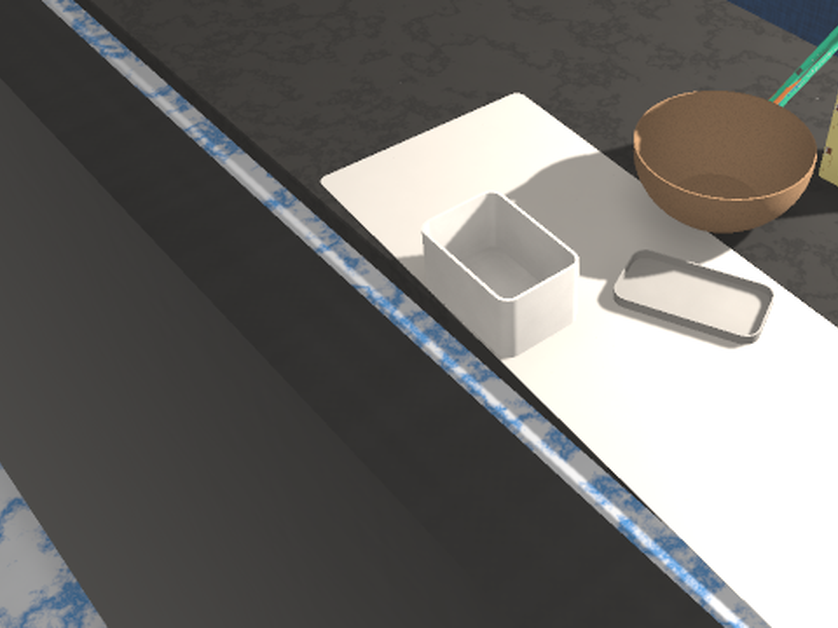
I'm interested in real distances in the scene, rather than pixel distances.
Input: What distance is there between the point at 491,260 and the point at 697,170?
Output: approx. 24.8 cm
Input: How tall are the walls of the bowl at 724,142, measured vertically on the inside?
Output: approx. 7.3 cm
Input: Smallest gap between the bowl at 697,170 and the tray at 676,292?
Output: approx. 3.5 cm
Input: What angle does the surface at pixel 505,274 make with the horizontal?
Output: approx. 0 degrees
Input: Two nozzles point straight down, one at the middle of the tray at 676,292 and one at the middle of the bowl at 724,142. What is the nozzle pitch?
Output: approx. 14.1 cm
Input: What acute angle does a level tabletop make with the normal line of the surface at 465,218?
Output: approx. 0 degrees
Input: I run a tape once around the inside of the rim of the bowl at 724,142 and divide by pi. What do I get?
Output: approx. 16.9 cm
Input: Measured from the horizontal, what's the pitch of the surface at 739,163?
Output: approx. 42 degrees
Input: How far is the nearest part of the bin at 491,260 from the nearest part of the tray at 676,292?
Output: approx. 3.9 cm
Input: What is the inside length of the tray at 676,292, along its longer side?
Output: approx. 13.4 cm
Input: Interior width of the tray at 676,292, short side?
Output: approx. 6.9 cm
